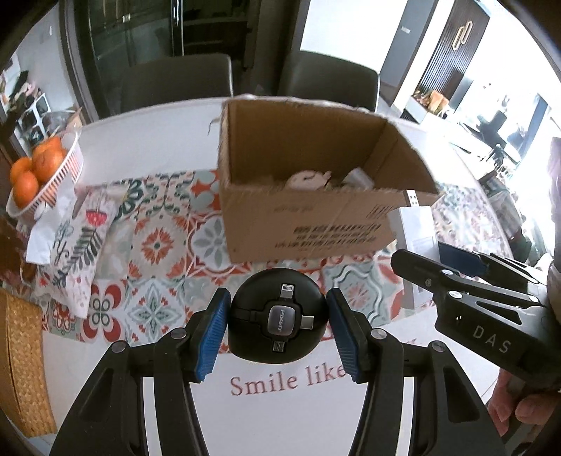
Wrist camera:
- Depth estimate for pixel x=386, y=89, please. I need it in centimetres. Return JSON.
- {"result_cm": 246.0}
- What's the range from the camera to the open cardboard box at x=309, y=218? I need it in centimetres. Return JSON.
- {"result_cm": 19.4}
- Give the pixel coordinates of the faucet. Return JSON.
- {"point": null}
